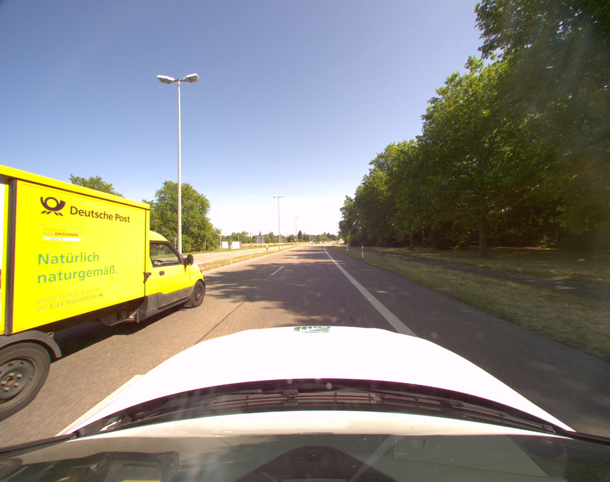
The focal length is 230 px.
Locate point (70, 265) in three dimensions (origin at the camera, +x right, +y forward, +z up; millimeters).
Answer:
(-2685, 2567, -285)

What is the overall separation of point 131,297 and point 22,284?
143 cm

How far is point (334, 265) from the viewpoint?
14382 millimetres

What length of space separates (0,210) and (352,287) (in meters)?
7.18

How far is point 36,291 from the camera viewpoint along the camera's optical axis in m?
2.26

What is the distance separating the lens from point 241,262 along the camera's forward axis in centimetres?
1807

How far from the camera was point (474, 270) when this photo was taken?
1177 cm

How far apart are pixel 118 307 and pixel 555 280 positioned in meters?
13.0

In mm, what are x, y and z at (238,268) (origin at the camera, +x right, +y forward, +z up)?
(-4361, 14031, -1746)

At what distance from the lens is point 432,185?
1993 centimetres

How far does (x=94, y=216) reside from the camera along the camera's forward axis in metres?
2.88

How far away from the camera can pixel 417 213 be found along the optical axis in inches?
764

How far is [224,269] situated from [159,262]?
9674 mm

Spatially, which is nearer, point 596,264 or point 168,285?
point 168,285

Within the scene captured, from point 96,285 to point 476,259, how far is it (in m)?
21.6

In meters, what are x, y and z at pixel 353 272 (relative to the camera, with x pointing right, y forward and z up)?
(2.13, 11.04, -1.59)

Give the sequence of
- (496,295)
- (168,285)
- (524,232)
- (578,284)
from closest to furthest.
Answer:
(168,285) → (496,295) → (578,284) → (524,232)

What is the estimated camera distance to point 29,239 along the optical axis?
2.20 metres

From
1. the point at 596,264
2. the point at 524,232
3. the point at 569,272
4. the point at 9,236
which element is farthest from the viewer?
the point at 524,232

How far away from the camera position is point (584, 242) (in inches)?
899

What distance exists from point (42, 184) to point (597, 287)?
1313 centimetres

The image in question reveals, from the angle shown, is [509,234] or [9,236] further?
[509,234]

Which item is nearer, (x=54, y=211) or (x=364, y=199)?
(x=54, y=211)
